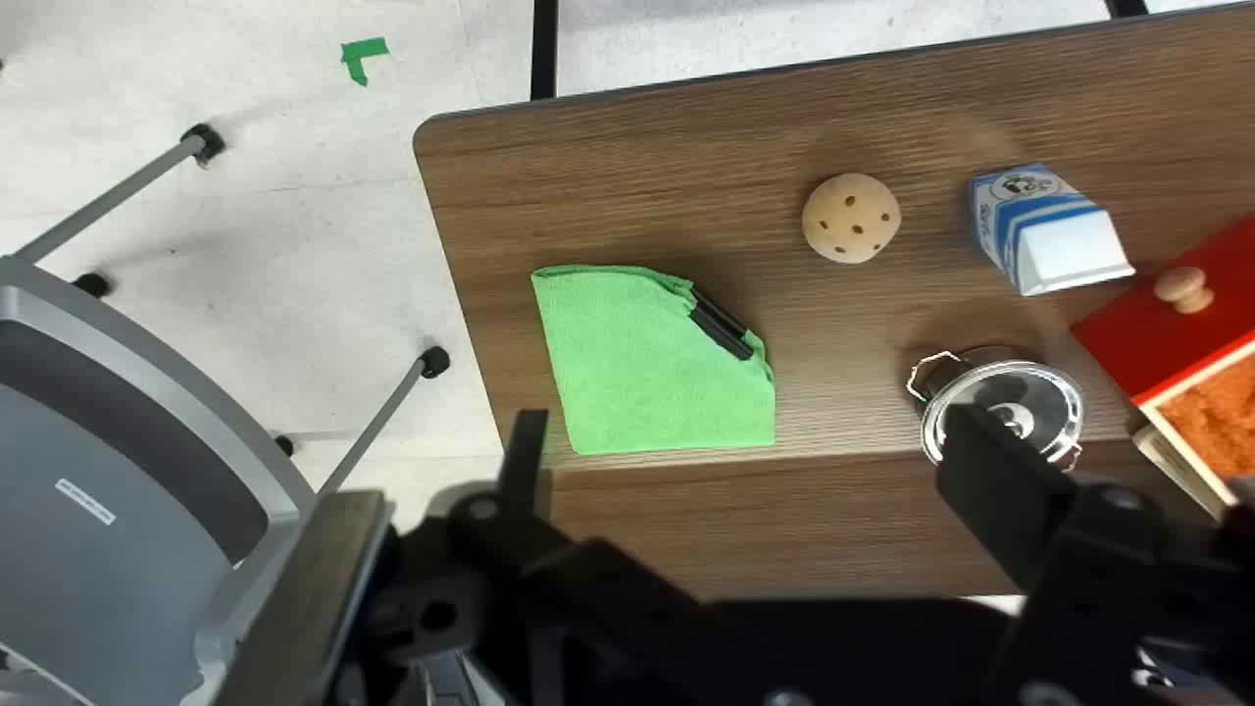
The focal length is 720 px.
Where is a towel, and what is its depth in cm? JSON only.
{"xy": [647, 377], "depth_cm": 50.3}
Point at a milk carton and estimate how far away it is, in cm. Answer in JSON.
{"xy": [1044, 227], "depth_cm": 34.3}
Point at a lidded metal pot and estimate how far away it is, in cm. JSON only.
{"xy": [1020, 407], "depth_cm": 47.0}
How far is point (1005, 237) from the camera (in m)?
0.37
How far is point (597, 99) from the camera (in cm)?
42.0
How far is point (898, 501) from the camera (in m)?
0.56
